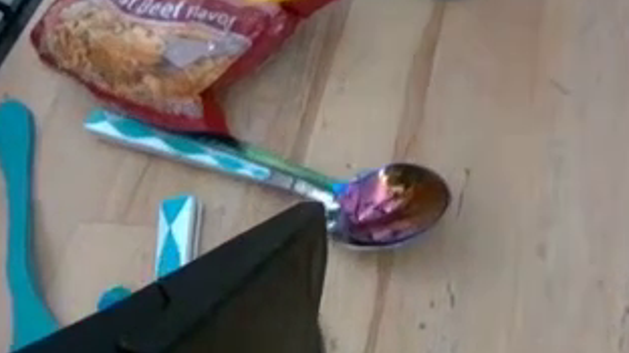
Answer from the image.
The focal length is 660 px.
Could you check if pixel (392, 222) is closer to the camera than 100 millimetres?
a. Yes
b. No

b

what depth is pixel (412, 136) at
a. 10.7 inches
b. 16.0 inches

a

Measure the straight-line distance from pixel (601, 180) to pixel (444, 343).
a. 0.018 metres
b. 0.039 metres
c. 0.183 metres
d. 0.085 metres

d

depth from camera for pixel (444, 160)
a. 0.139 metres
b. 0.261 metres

b

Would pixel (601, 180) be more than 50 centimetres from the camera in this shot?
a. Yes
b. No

b

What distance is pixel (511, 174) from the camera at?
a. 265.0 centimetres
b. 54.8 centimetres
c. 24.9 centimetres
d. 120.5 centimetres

c

